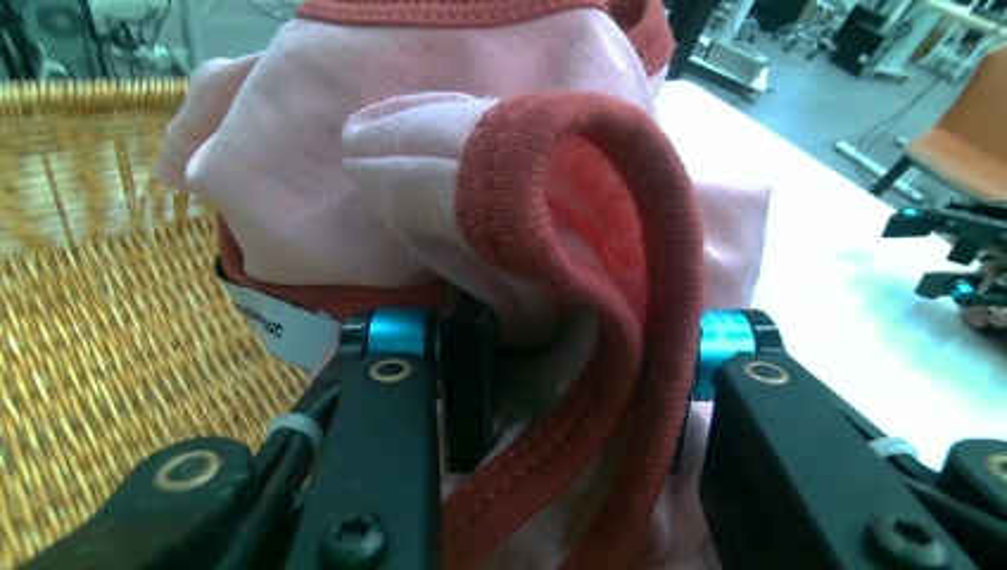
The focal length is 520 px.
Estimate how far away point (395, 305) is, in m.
0.111
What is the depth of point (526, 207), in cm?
6.7
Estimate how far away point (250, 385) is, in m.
0.245
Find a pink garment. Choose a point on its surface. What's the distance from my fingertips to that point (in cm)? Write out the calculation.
Where the fingertips would meet: pixel (547, 318), depth ~ 11.4 cm
Pink garment: pixel (414, 157), depth ~ 7.7 cm
Forward = object depth - fingertip depth = 7.7 - 11.4 = -3.7 cm
Right of the fingertips ~ -2.3 cm
Down from the fingertips ~ -2.6 cm
Straight-line distance = sqrt(forward**2 + right**2 + down**2) = sqrt((-3.7)**2 + (-2.3)**2 + (-2.6)**2) = 5.1 cm
